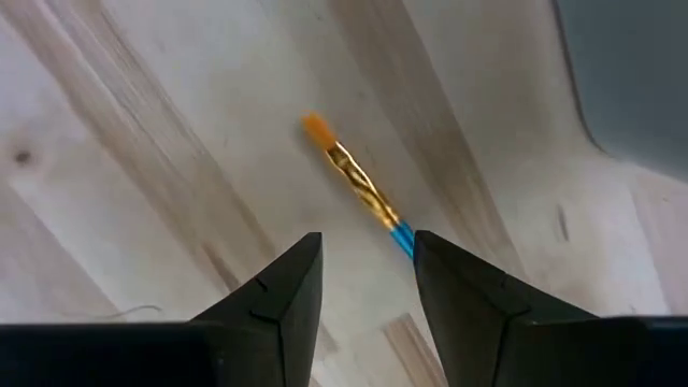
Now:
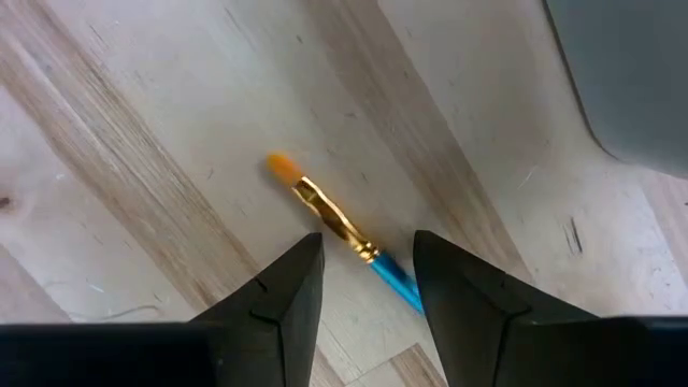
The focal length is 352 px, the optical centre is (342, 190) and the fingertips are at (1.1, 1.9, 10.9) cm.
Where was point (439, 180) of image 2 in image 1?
[443, 161]
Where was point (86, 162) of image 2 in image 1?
[105, 123]
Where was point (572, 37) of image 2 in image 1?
[576, 36]
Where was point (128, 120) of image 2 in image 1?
[147, 84]
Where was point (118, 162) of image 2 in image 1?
[136, 126]
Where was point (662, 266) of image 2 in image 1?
[638, 256]
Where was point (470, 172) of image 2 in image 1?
[469, 157]
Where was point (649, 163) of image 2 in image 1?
[635, 159]
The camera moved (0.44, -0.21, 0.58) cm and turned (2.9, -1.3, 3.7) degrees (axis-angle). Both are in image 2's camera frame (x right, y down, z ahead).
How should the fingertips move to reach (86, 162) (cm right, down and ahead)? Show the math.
Match in image 1: (105, 123)
Lens distortion: small
Corrected for the turn = (105, 123) rotated by (-2.9, 1.3, -3.7) degrees = (115, 157)
Parallax in x = 115 - 86 = 29 px
Pixels from centre = 115 - 342 = -227 px
Depth = (focal length * move right - pixels from centre * move ahead) / parallax = (352 * 0.44 - (-227) * 0.58) / 29 = (154.88 - (-131.66)) / 29 = 286.54 / 29 = 9.9 cm
Right of the camera = (x - centre x) * depth / focal length = (86 - 342) * 9.9 / 352 = -7.2 cm
Down from the camera = (y - centre y) * depth / focal length = (162 - 190) * 9.9 / 352 = -0.8 cm
From the fingertips = (right, down, depth) - fingertips = (-7.2, -0.8, 9.9) - (1.1, 1.9, 10.9) = (-8.3, -2.7, -1.0) cm
Between the fingers? no
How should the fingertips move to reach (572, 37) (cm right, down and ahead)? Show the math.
Match in image 1: (576, 36)
Lens distortion: small
Corrected for the turn = (576, 36) rotated by (-2.9, 1.3, -3.7) degrees = (573, 40)
Parallax in y = 40 - 37 = 3 px, too small to triangulate
Estimated depth ~ 9.1 cm
Right of the camera ~ 6.1 cm
Down from the camera ~ -4.1 cm
From the fingertips = (right, down, depth) - fingertips = (6.1, -4.1, 9.1) - (1.1, 1.9, 10.9) = (5.0, -6.0, -1.8) cm
Between the fingers? no
